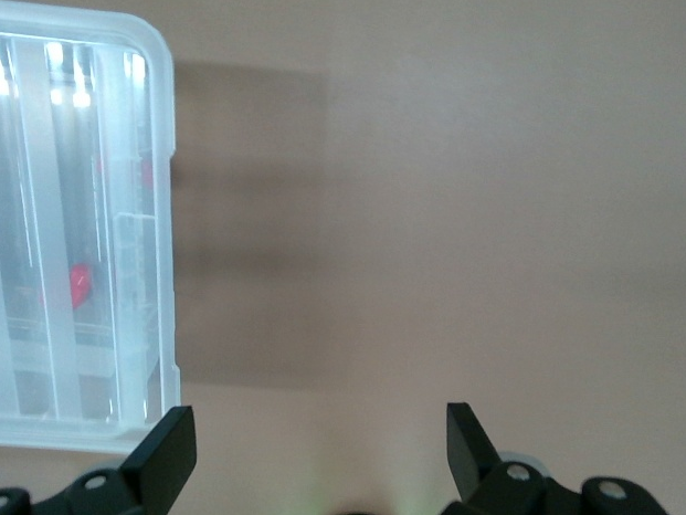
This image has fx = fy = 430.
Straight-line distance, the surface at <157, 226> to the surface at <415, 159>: 30.5 centimetres.
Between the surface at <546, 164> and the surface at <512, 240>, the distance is 10.2 centimetres.
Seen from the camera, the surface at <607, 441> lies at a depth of 63.4 centimetres.
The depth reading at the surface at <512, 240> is 54.6 centimetres.
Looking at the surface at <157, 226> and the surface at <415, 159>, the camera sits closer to the surface at <157, 226>.
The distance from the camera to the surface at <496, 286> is 56.5 centimetres.
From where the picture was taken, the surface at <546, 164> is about 51.9 centimetres away.
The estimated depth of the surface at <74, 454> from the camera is 64.1 centimetres.
